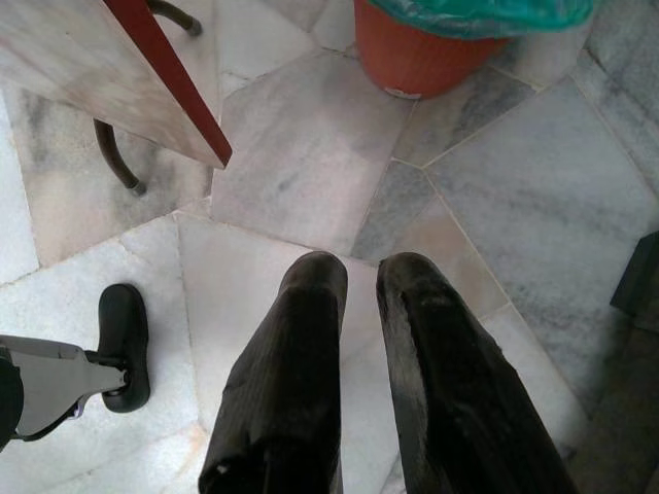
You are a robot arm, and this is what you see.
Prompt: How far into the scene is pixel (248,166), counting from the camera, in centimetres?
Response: 66.8 centimetres

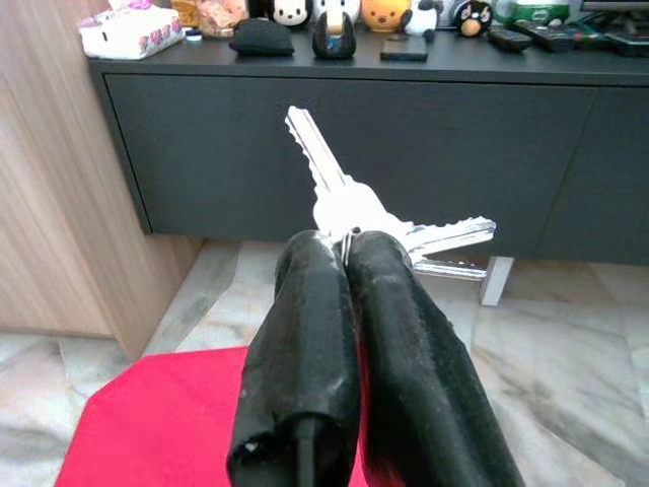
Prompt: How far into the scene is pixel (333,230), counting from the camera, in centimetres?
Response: 10.6 centimetres

